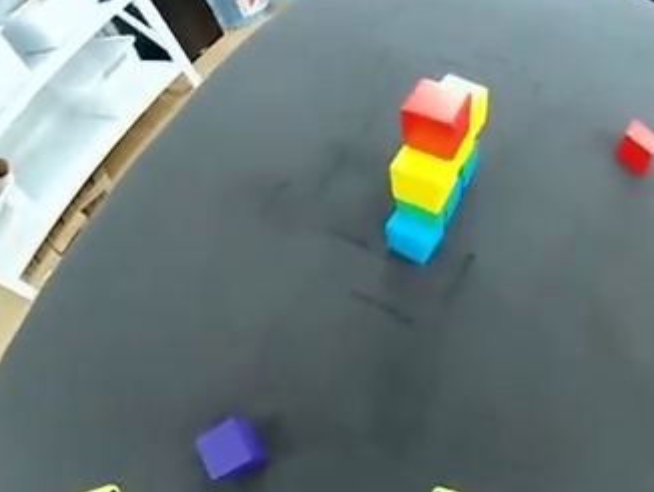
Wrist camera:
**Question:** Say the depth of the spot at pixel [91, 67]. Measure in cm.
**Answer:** roughly 139.2 cm

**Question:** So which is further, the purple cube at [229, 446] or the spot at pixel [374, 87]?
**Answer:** the spot at pixel [374, 87]

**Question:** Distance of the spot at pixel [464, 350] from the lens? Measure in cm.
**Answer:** roughly 26.1 cm

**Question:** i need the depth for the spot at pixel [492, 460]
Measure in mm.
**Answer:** roughly 223 mm

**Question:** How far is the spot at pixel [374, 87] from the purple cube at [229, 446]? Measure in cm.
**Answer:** roughly 34.4 cm

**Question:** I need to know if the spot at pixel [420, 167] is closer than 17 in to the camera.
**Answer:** yes

